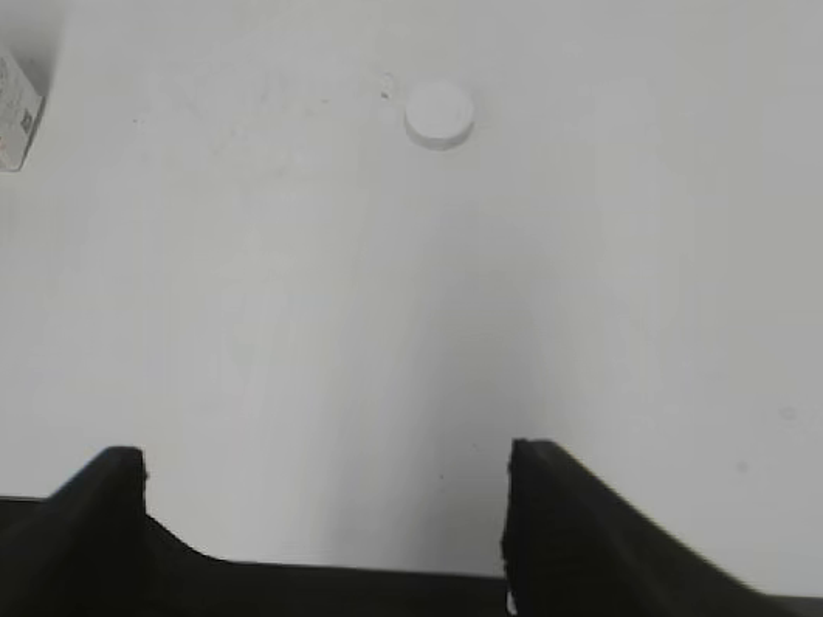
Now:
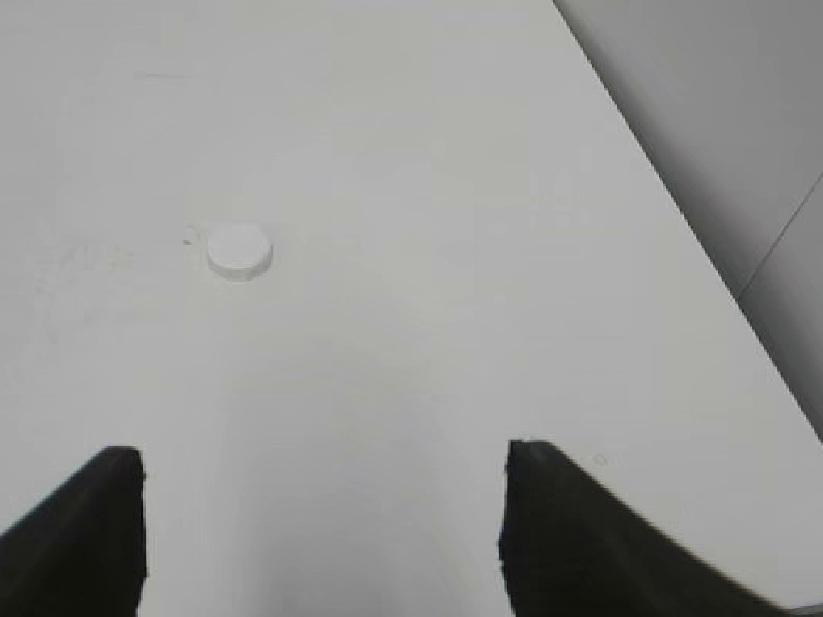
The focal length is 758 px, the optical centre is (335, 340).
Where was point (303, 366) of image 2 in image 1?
[483, 261]
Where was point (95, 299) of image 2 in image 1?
[287, 150]
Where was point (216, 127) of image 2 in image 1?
out of view
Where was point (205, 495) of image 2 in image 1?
[369, 376]
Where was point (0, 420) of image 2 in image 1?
[192, 266]
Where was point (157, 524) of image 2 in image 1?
[322, 396]
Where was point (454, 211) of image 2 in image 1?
[689, 98]
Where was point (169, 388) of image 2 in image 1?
[348, 261]
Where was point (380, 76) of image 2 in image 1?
out of view
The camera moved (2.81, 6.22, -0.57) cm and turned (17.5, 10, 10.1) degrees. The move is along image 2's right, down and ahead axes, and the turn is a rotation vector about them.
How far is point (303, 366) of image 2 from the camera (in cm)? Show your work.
In image 1: (483, 261)
Lens distortion: small
Without the rotation = (483, 261) rotated by (-17.5, -10, -10.1) degrees = (354, 480)
Shift in y = 480 - 366 = 114 px
Pixels from centre = 480 - 340 = 140 px
Depth = (focal length * move down - pixels from centre * move ahead) / shift = (758 * 6.22 - 140 * (-0.57)) / 114 = (4714.76 - (-79.8)) / 114 = 4794.56 / 114 = 42.1 cm
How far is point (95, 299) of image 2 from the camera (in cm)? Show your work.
In image 1: (287, 150)
Lens distortion: small
Without the rotation = (287, 150) rotated by (-17.5, -10, -10.1) degrees = (142, 406)
Shift in y = 406 - 299 = 107 px
Pixels from centre = 406 - 340 = 66 px
Depth = (focal length * move down - pixels from centre * move ahead) / shift = (758 * 6.22 - 66 * (-0.57)) / 107 = (4714.76 - (-37.62)) / 107 = 4752.38 / 107 = 44.4 cm
